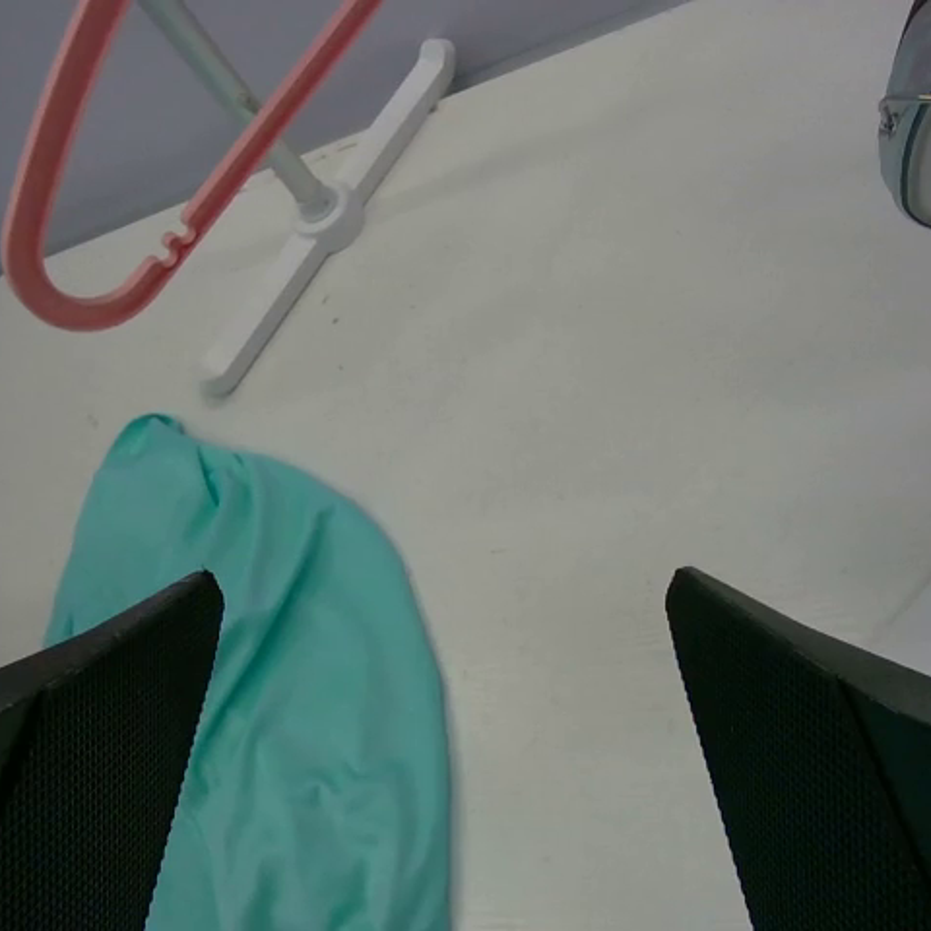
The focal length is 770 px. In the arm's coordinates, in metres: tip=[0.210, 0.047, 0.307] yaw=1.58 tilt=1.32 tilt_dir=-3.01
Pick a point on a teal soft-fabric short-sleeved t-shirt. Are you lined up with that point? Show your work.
Teal soft-fabric short-sleeved t-shirt: pixel (313, 809)
Going straight down, the gripper lands at: (698, 724)
Gap right in the image ≈ -0.215 m
Gap up in the image ≈ -0.042 m
Image right, in the arm's axes = (cos(yaw), sin(yaw)) = (cos(1.58), sin(1.58)) = (-0.009, 1.000)
Image up, in the arm's axes = (-sin(yaw), cos(yaw)) = (-1.000, -0.009)
Move = gap right × image right + gap up × image up = -0.215 × (-0.009, 1.000) + (-0.042) × (-1.000, -0.009) = (0.044, -0.215) m
Target = tip + move = (0.210, 0.047) + (0.044, -0.215) = (0.254, -0.168) m
Distance to move = √(0.044² + (-0.215)²) = 0.219 m
Lined up (within 0.02 m)? 0.219 ≥ 0.02, so no
